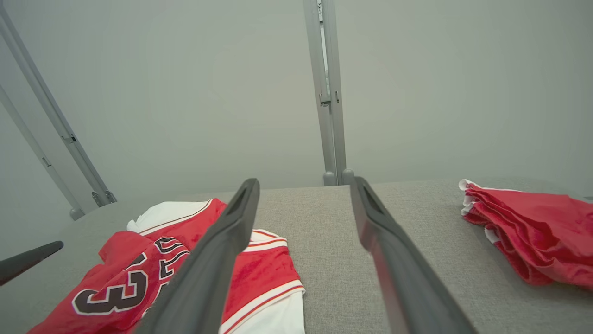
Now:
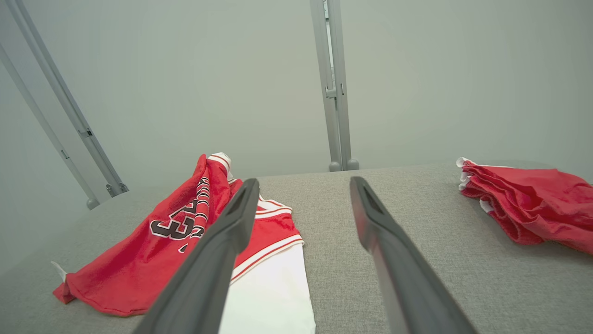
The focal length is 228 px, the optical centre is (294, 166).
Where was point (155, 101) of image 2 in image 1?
[141, 107]
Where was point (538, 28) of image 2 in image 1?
[541, 37]
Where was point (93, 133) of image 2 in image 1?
[77, 139]
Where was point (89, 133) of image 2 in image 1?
[73, 139]
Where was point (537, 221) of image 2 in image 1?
[553, 266]
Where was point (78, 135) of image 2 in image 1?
[62, 141]
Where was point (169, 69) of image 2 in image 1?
[156, 74]
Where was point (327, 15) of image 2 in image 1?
[321, 17]
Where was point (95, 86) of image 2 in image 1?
[78, 91]
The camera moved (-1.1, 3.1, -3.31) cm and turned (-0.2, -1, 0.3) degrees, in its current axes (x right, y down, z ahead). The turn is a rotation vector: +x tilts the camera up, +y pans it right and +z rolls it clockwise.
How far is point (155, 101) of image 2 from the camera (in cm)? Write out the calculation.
In image 1: (141, 107)
Lens distortion: small
With the camera's turn undone = (141, 107) rotated by (0.2, 1, -0.3) degrees = (146, 108)
Disparity in x = 146 - 155 = -9 px, too small to triangulate
Estimated depth ≈ 82.7 cm
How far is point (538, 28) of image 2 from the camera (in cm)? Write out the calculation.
In image 1: (541, 37)
Lens distortion: too large to triangulate
Estimated depth ≈ 55.4 cm
